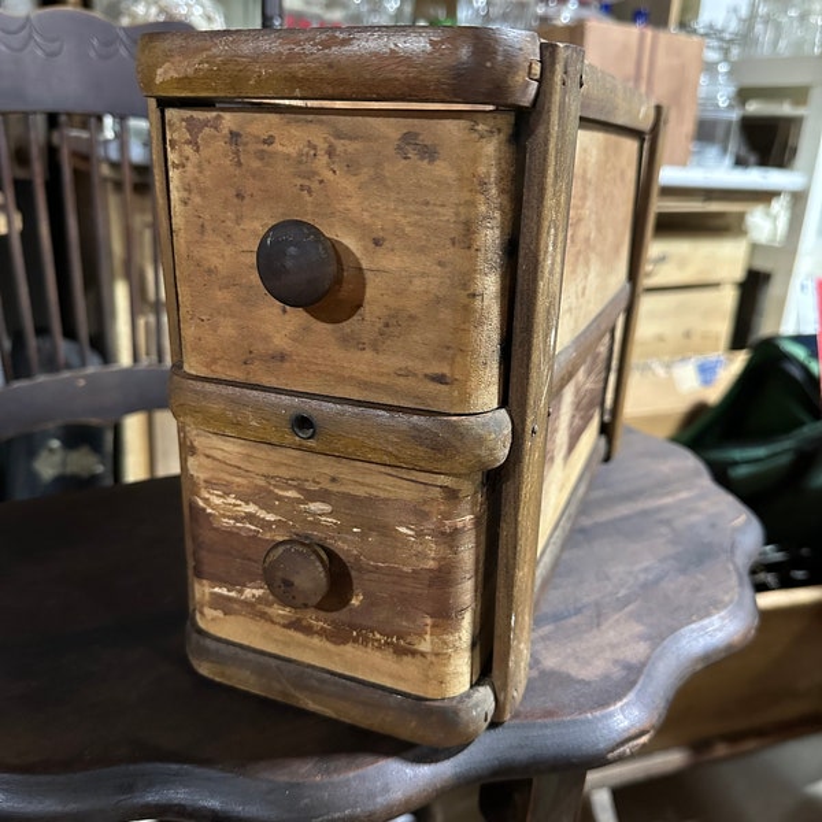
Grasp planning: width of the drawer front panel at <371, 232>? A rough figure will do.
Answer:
13 cm.
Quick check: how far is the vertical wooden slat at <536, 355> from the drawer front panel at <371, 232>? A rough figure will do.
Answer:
8 cm.
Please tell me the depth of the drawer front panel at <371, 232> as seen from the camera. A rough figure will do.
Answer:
45 cm.
